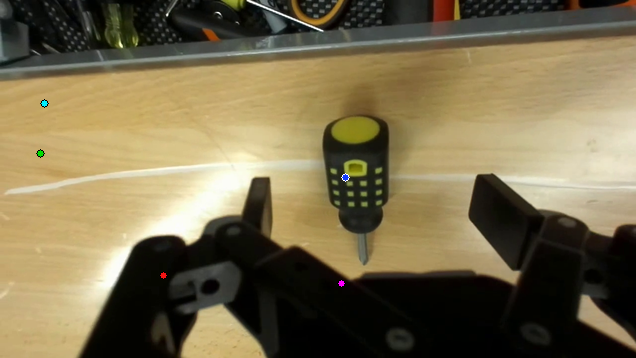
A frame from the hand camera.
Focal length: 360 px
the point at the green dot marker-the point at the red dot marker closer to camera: the point at the red dot marker
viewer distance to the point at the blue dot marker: 15.3 centimeters
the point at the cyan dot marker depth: 19.9 centimeters
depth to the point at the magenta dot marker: 8.2 centimeters
